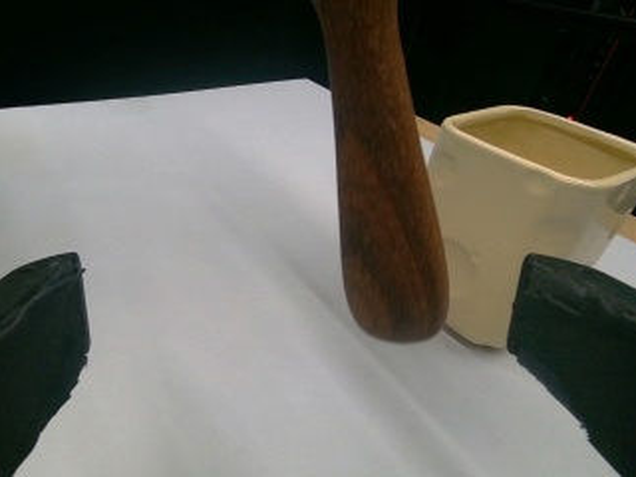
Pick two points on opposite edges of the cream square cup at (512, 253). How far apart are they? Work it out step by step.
Actual span ~ 13.3 cm
Edges: (479, 345), (562, 117)
Span in the image = sqrt((562 - 479)**2 + (345 - 117)**2) = 243 px
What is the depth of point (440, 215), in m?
0.23
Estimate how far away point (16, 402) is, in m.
0.07
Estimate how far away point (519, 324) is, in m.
0.08
